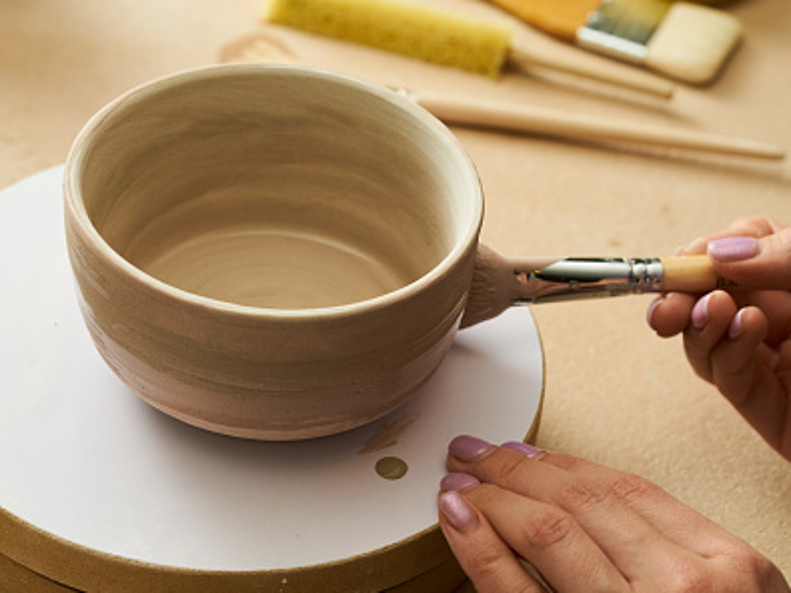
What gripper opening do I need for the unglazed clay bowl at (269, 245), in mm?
118 millimetres
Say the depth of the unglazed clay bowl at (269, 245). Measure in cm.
53.1 centimetres
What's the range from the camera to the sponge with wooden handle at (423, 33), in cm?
70.2 centimetres
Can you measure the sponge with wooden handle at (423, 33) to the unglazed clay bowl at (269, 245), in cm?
20.0 centimetres
